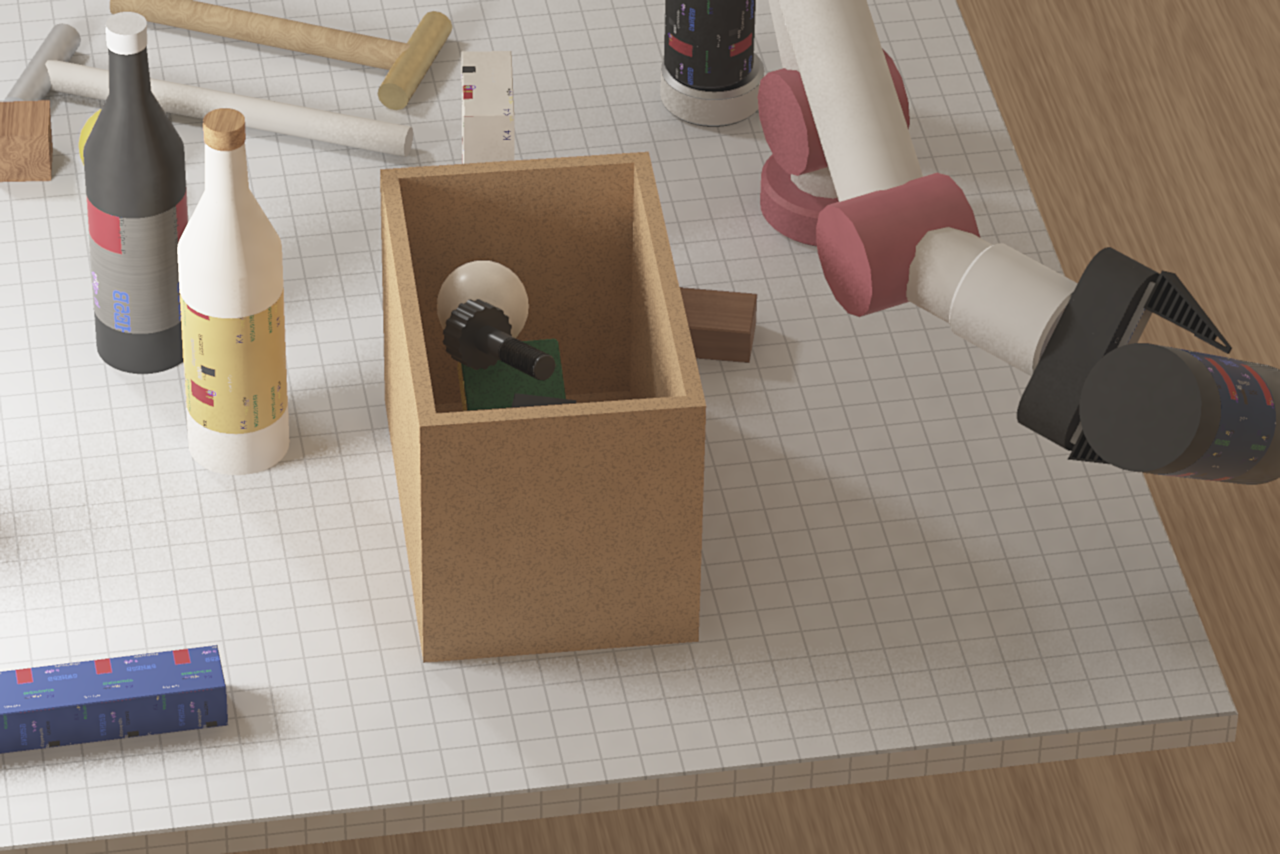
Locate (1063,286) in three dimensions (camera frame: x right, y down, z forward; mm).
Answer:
(303, -100, 3531)

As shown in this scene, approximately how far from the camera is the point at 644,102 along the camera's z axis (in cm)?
408.7

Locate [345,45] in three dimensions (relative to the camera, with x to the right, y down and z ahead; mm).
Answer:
(-245, -317, 4107)

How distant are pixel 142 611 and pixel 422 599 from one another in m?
0.221

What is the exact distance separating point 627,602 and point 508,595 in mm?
87

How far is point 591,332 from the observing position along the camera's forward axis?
3.749m

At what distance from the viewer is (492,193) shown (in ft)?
11.984

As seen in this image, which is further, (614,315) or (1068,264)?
(1068,264)

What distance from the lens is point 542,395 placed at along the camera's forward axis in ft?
11.891

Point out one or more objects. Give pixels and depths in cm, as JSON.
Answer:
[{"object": "bolt", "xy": [491, 341], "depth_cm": 354.6}]

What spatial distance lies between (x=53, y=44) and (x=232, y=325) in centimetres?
56.4

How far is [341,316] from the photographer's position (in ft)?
12.664

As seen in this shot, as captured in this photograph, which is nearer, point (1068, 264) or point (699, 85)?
point (699, 85)

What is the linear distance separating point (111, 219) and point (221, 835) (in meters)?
0.533

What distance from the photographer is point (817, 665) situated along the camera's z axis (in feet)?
11.666

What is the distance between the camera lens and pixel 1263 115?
517.4 centimetres

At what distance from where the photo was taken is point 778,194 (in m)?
3.934

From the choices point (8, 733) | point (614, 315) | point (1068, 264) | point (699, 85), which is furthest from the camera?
point (1068, 264)
